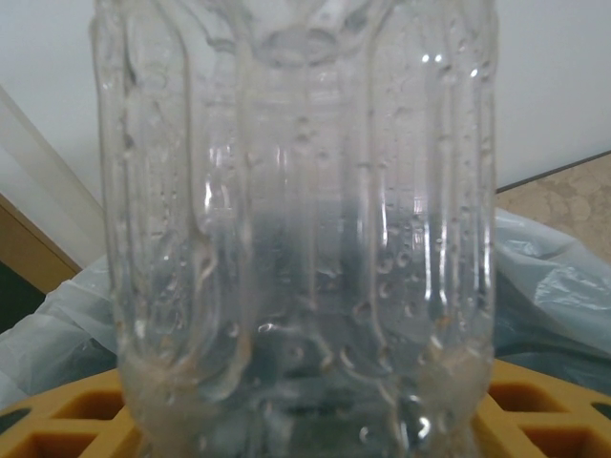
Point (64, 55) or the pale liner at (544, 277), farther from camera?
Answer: Of point (64, 55) and the pale liner at (544, 277), the more distant from the viewpoint is point (64, 55).
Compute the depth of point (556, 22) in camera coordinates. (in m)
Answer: From the lens, point (556, 22) is about 0.348 m away.
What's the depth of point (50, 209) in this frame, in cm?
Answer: The depth of point (50, 209) is 34.6 cm.
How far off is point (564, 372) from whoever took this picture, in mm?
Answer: Relative to the camera, point (564, 372) sits at a depth of 129 mm.
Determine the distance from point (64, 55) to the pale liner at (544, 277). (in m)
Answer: As the crow flies, point (64, 55) to the pale liner at (544, 277) is 0.317 m.
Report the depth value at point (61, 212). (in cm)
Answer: Point (61, 212) lies at roughly 35.2 cm from the camera.
